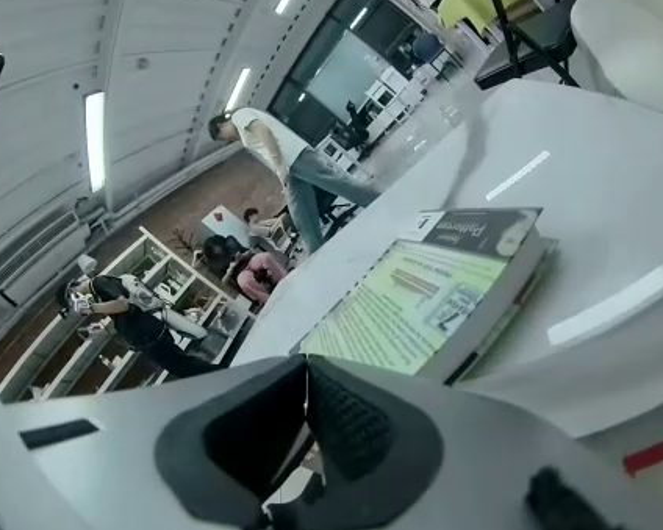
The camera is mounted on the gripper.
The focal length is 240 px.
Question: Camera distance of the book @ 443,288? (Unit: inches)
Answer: Approximately 7.6 inches

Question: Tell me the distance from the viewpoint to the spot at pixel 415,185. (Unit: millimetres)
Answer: Approximately 466 millimetres

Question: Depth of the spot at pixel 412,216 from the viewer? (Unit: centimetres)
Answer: Approximately 39.8 centimetres

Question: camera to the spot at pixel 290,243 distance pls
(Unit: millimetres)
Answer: Approximately 4136 millimetres

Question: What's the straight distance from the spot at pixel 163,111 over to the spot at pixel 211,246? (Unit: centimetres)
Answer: Approximately 222.7 centimetres

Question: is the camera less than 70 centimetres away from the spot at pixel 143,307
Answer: No

